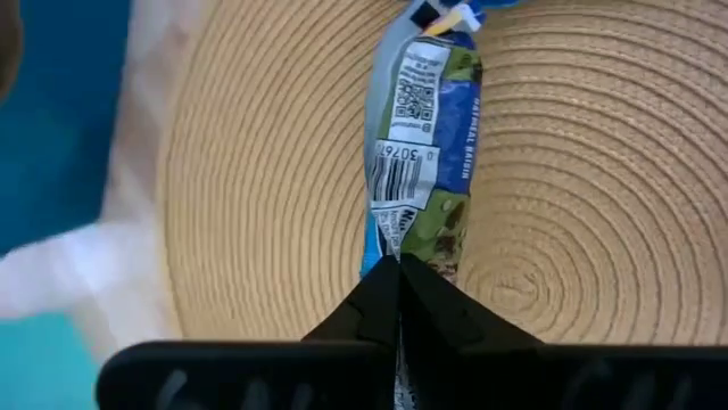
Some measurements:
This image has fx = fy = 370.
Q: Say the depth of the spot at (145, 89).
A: ~204 millimeters.
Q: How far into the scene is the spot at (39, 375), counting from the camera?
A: ~233 millimeters.
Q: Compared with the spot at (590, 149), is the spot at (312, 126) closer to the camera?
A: No.
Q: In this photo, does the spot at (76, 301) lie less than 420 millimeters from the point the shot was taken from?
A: Yes.
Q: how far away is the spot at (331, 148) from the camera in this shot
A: ~160 millimeters.
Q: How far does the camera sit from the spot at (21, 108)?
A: ~170 millimeters.
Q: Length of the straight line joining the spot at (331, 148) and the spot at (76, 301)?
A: ~233 millimeters.
